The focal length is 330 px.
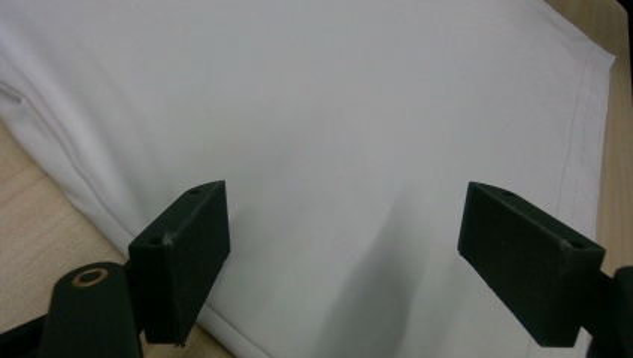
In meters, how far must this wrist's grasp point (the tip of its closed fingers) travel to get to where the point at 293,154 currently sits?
0.031

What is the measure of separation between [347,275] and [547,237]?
0.207 ft

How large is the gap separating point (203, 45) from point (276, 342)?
125 mm

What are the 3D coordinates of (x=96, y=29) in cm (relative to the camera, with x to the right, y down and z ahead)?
(-9.0, -6.1, 13.1)

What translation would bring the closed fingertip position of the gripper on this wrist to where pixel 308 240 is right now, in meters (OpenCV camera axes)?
(-0.013, 0.014, 0.001)

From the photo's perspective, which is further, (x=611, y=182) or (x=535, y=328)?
(x=611, y=182)

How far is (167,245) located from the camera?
0.060 meters

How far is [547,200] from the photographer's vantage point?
0.163 meters

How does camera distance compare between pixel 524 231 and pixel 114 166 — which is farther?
pixel 114 166

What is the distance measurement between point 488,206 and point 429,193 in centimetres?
5.8

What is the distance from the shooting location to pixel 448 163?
0.510ft

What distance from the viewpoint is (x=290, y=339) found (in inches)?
3.85

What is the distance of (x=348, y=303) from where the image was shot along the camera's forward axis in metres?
0.108

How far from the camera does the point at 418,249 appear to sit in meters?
0.126

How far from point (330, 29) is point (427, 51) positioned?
0.208ft

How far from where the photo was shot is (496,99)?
0.639 feet

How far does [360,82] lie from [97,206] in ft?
0.410

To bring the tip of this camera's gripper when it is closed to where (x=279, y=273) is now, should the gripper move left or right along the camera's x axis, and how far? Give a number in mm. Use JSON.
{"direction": "left", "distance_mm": 22}

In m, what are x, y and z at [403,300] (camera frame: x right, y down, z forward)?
(0.031, 0.043, 0.114)

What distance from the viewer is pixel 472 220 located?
92 mm

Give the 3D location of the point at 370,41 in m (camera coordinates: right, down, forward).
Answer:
(0.031, -0.079, 0.185)

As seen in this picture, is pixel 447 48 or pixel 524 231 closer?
pixel 524 231

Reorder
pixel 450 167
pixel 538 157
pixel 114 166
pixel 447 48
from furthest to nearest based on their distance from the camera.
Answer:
pixel 447 48
pixel 538 157
pixel 450 167
pixel 114 166

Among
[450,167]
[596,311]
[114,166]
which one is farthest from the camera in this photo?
[450,167]

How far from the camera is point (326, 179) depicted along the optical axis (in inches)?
5.10

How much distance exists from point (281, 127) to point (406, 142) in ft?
0.198

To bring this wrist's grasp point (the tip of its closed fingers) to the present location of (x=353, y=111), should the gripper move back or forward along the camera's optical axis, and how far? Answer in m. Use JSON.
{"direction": "forward", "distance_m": 0.039}
